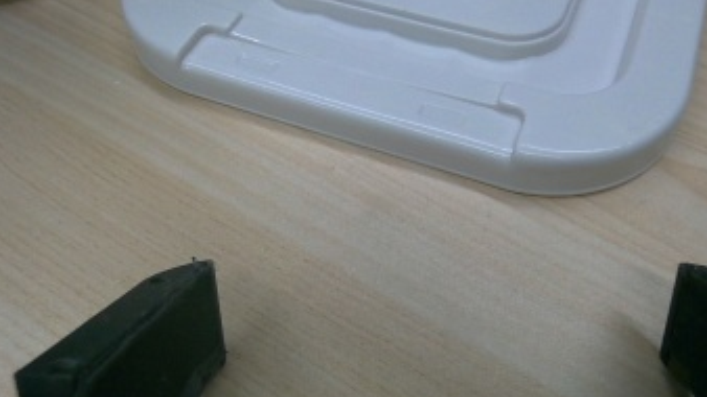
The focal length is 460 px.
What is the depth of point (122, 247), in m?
0.109
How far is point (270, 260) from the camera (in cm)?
10.7
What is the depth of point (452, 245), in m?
0.109
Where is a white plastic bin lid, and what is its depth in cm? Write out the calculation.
Pixel: (519, 90)
Edges: (199, 95), (687, 95)
Span in pixels = 687 - 199 = 488 px
Physical span ≈ 13.0 cm
Depth = focal length * physical span / span in pixels = 460 * 13.0 / 488 = 12.3 cm
